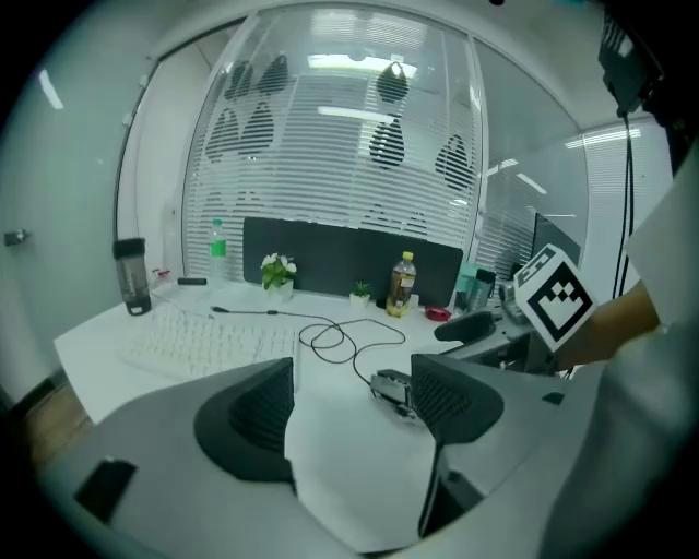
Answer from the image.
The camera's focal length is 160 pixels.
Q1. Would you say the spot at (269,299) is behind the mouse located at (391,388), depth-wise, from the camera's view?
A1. Yes.

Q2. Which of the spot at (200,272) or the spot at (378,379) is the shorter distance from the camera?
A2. The spot at (378,379).

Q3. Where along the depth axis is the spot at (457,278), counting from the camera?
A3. 560 millimeters.

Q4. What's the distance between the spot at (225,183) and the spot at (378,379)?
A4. 825 millimeters.

